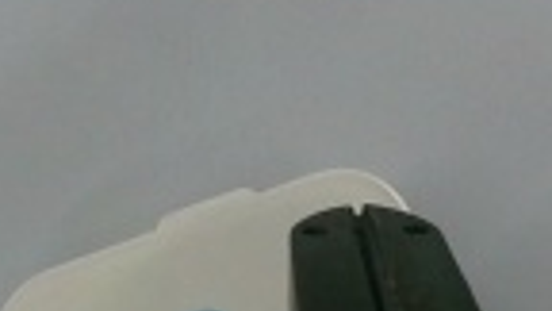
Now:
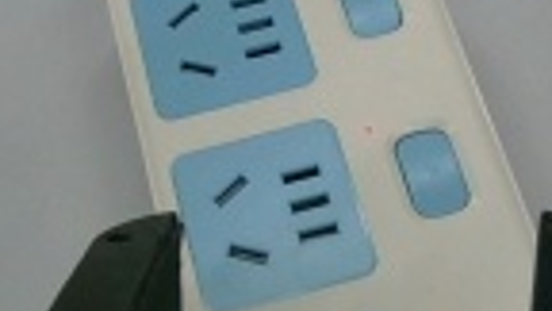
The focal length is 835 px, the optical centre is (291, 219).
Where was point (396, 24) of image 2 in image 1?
out of view
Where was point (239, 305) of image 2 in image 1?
out of view
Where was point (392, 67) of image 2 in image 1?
out of view
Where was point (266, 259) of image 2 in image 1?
out of view
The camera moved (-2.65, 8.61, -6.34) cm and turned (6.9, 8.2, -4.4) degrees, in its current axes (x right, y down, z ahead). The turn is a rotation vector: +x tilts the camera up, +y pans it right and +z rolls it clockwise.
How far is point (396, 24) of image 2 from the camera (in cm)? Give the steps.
In image 1: out of view, so can't triangulate
Depth ≈ 17.8 cm
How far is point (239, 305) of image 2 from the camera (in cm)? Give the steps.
In image 1: out of view, so can't triangulate
Depth ≈ 15.9 cm
